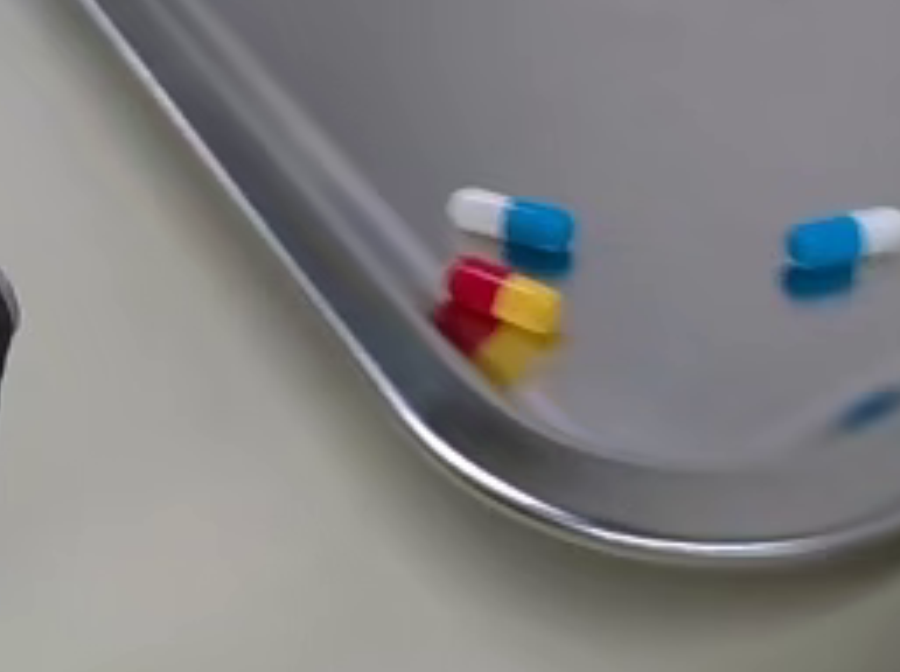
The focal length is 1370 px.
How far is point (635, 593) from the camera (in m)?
0.179
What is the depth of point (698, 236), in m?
0.223
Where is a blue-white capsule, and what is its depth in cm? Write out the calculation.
Pixel: (537, 225)
Endpoints: (450, 204), (573, 235)
Apparent size = √((573 - 450)² + (235 - 204)²) = 127 px
Real size ≈ 2.1 cm
Distance = focal length · real size / apparent size = 1370 · 2.1 / 127 = 22.7 cm
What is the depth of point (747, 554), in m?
0.155
